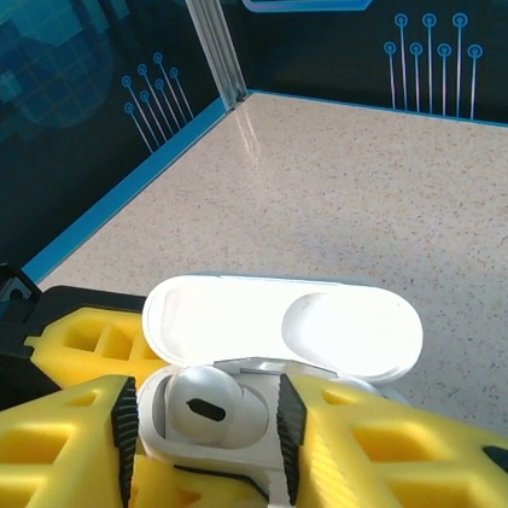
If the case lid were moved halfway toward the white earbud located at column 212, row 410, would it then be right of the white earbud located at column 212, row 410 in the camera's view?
yes
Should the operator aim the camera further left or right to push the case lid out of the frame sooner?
left
